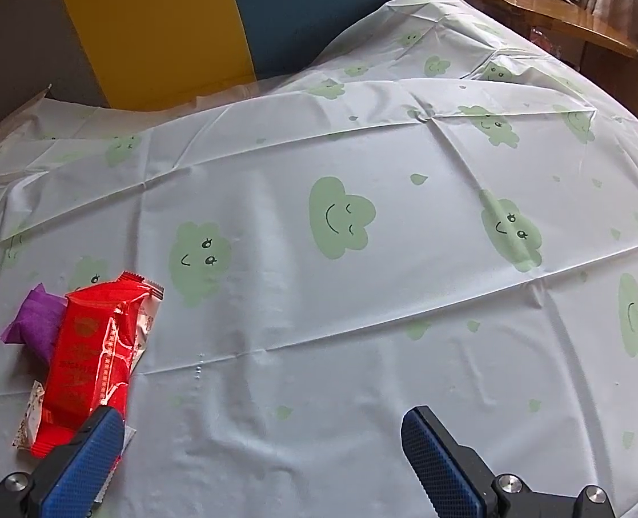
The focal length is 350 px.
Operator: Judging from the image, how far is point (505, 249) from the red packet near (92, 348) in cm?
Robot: 26
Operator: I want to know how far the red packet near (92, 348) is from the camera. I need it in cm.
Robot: 16
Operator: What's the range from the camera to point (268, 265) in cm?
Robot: 22
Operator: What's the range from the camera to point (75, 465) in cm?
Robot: 6
